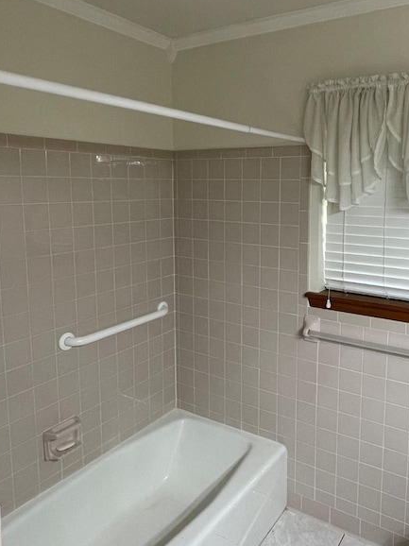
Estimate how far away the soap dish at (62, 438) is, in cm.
193.8
